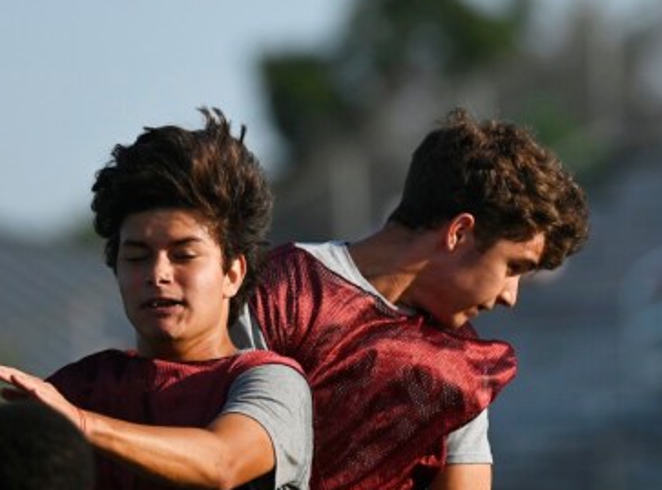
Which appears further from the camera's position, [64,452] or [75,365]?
[75,365]

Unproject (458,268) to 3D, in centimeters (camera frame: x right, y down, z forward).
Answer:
(30, 6, 1214)

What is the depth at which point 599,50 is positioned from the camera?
5140cm

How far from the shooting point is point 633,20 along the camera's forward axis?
168 ft

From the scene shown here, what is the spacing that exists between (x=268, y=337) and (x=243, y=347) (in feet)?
1.02

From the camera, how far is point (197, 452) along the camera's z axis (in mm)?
9363

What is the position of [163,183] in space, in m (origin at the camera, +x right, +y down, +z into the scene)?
(-0.33, -0.12, 10.30)

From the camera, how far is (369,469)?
1205cm

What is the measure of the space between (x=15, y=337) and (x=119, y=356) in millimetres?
39041

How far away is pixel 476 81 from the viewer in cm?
5376

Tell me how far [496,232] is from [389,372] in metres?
0.45

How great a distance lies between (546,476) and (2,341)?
9731mm

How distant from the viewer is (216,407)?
1018 cm

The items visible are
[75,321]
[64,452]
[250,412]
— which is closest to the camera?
[64,452]

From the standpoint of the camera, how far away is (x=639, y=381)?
40.9m

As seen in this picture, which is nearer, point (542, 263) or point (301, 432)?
point (301, 432)

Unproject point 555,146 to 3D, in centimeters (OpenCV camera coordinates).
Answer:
(223, -98, 5150)

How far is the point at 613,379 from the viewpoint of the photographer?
4127cm

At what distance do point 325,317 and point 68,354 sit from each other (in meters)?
35.1

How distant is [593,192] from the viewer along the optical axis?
50102 mm

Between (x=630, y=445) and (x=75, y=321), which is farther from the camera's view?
(x=75, y=321)

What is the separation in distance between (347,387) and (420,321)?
1.48ft

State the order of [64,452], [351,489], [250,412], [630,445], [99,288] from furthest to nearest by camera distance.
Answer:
1. [99,288]
2. [630,445]
3. [351,489]
4. [250,412]
5. [64,452]
